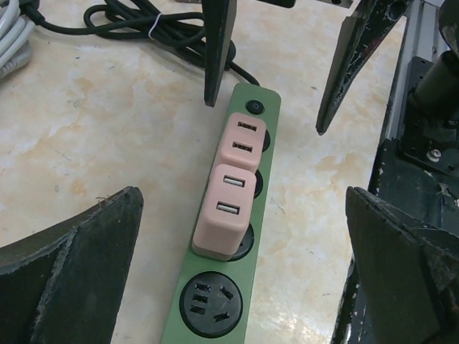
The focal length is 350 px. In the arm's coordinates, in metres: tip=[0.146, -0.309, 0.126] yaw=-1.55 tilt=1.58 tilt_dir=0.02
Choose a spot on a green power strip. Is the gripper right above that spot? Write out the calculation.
Green power strip: pixel (215, 306)
Spot straight below the gripper: (221, 253)
Gap right in the image ~ 0.002 m
Gap up in the image ~ -0.020 m
Image right, in the arm's axes = (cos(yaw), sin(yaw)) = (cos(-1.55), sin(-1.55)) = (0.021, -1.000)
Image up, in the arm's axes = (-sin(yaw), cos(yaw)) = (1.000, 0.021)
Move = gap right * image right + gap up * image up = 0.002 * (0.021, -1.000) + (-0.020) * (1.000, 0.021) = (-0.020, -0.002) m
Goal = tip + move = (0.146, -0.309) + (-0.020, -0.002) = (0.126, -0.311) m
Distance to move = sqrt((-0.020)**2 + (-0.002)**2) = 0.02010 m
Lined up (within 0.02 m)? 0.02010 >= 0.02, so no
